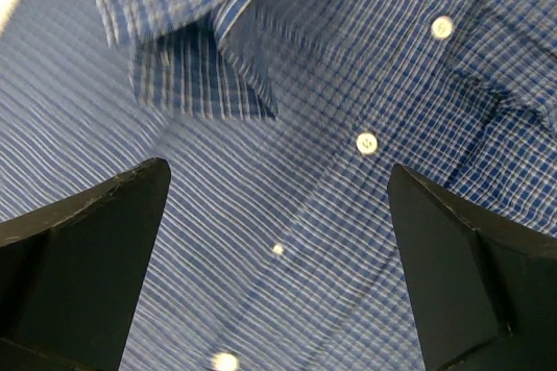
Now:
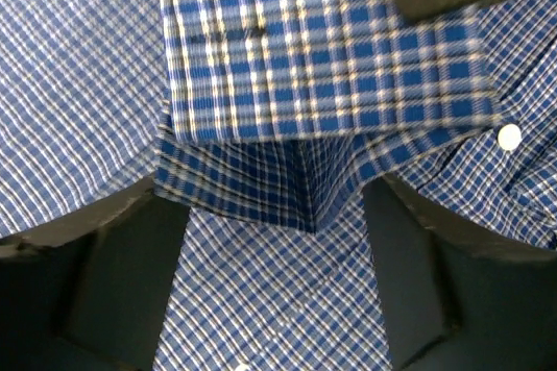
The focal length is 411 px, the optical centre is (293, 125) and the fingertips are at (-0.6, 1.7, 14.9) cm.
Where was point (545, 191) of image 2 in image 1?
[473, 59]
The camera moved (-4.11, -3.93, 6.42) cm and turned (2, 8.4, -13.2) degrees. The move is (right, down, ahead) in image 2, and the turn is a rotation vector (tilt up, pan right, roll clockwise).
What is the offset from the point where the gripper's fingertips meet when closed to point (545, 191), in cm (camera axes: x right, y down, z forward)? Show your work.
In image 1: (473, 59)
Lens distortion: small
Corrected for the turn = (473, 59) rotated by (-2, -8.4, 13.2) degrees = (413, 110)
Shift in x = 413 - 545 = -132 px
Pixels from centre = 413 - 293 = 120 px
Depth = (focal length · move right - pixels from centre · move ahead) / shift = (411 · (-4.11) - 120 · 6.42) / (-132) = (-1689.21 - 770.4) / (-132) = -2459.61 / (-132) = 18.6 cm
Right of the camera = (x - centre x) · depth / focal length = (545 - 293) · 18.6 / 411 = 11.4 cm
Down from the camera = (y - centre y) · depth / focal length = (191 - 125) · 18.6 / 411 = 3.0 cm
Offset = (right, down, depth) - fingertips = (11.4, 3.0, 18.6) - (-0.6, 1.7, 14.9) = (12.0, 1.3, 3.7) cm
Would closing now pinch that exact spot? no
